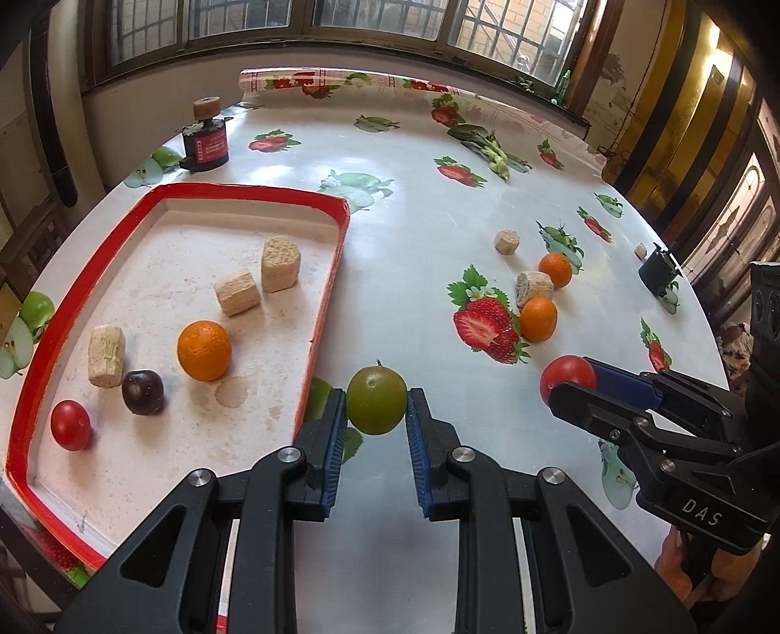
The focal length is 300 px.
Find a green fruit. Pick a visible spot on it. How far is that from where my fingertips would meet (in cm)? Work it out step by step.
Where the fingertips would meet: pixel (374, 398), depth: about 13.1 cm
Green fruit: pixel (377, 400), depth: about 11.2 cm
Ahead = object depth - fingertip depth = 11.2 - 13.1 = -1.9 cm
Right of the fingertips: about 0.1 cm
Down from the fingertips: about -0.4 cm
Distance = sqrt(ahead^2 + right^2 + down^2) = sqrt((-1.9)^2 + 0.1^2 + (-0.4)^2) = 1.9 cm
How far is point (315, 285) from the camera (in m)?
0.21
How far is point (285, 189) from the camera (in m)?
0.23
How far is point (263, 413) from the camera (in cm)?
15.6
